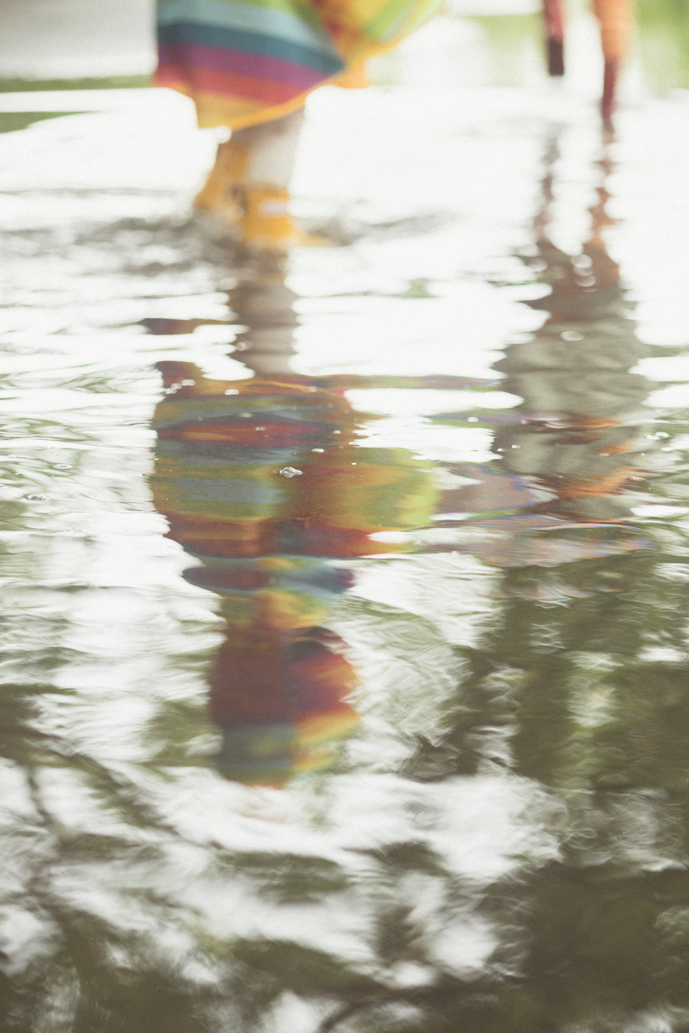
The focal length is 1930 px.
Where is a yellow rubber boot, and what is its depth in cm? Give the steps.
Position in the image: (272, 221)
Opposite edges: (244, 198), (317, 246)
Apparent size = √((317 - 244)² + (246 - 198)²) = 87 px
Real size ≈ 14.0 cm
Depth = focal length · real size / apparent size = 1930 · 14.0 / 87 = 310.6 cm
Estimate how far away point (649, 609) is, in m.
1.900
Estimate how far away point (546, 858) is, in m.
1.669
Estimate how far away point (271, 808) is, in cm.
170.0
